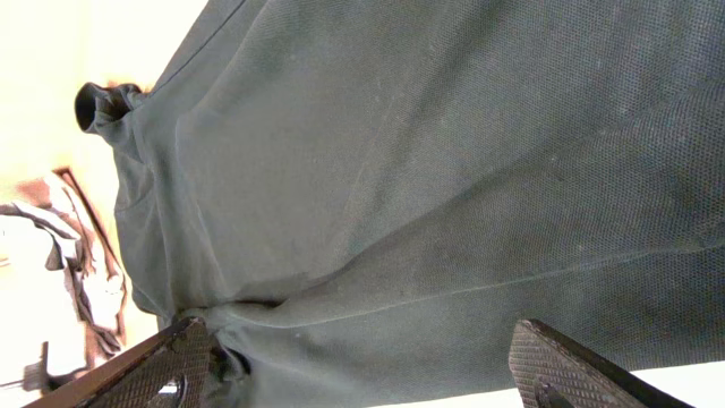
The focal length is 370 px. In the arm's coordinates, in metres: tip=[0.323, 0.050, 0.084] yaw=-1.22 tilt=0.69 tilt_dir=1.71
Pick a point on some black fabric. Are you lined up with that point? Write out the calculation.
Black fabric: pixel (421, 171)
Where the gripper would land if lowered vertically: (490, 234)
Gap right in the image ≈ -0.037 m
Gap up in the image ≈ 0.023 m
Image right, in the arm's axes = (cos(yaw), sin(yaw)) = (cos(-1.22), sin(-1.22)) = (0.344, -0.939)
Image up, in the arm's axes = (-sin(yaw), cos(yaw)) = (0.939, 0.344)
Move = gap right × image right + gap up × image up = -0.037 × (0.344, -0.939) + 0.023 × (0.939, 0.344) = (0.009, 0.043) m
Target = tip + move = (0.323, 0.050) + (0.009, 0.043) = (0.332, 0.093) m
Length of the move = √(0.009² + 0.043²) = 0.044 m
Lined up (within 0.02 m)? 0.044 ≥ 0.02, so no
